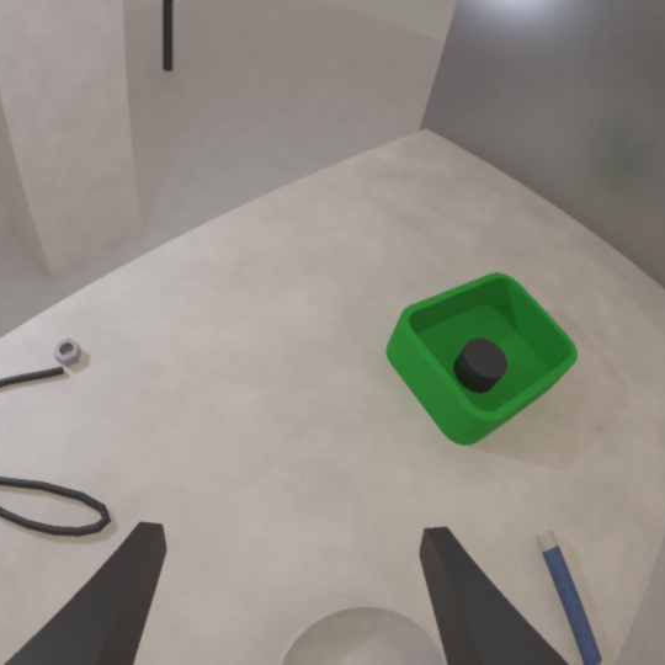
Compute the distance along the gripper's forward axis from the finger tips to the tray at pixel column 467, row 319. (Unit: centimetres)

Approx. 29.8 cm.

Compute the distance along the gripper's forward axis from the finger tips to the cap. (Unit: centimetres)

Approx. 22.7 cm.

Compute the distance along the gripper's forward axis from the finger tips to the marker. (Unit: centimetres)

Approx. 8.5 cm.

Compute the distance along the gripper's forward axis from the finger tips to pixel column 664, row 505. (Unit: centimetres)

Approx. 15.2 cm.

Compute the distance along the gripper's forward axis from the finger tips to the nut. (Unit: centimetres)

Approx. 21.7 cm.

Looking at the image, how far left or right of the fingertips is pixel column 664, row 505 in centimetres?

34.1 cm to the right.

